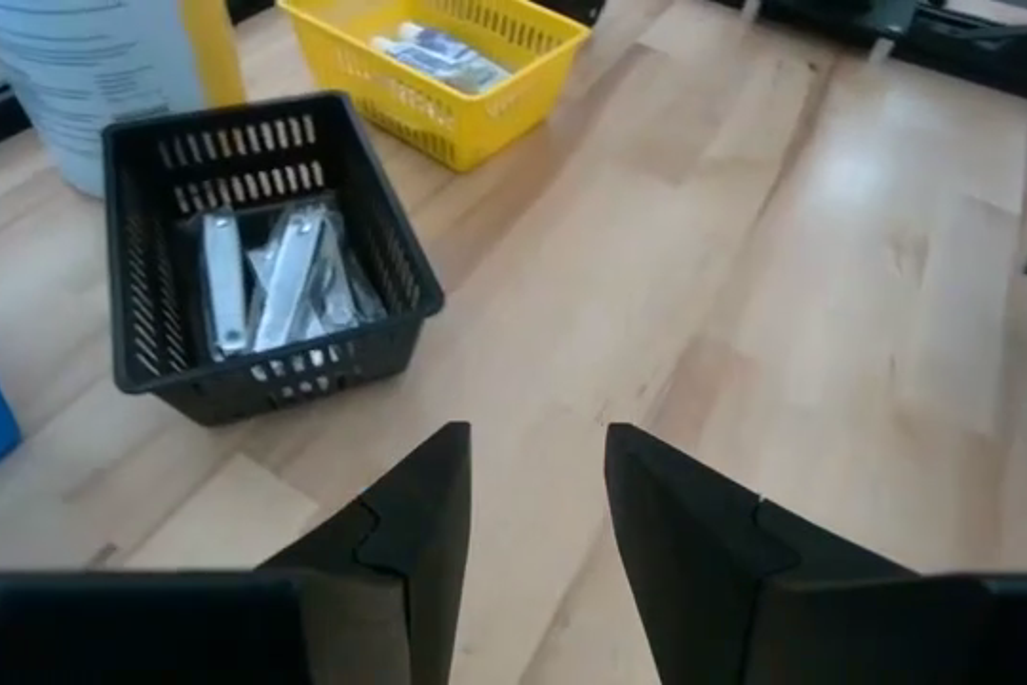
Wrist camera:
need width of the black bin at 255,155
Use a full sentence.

A gripper closing on the black bin at 255,155 needs an opening of about 111 millimeters.

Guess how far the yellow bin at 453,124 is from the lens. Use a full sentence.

From where the picture was taken, the yellow bin at 453,124 is about 324 millimeters away.

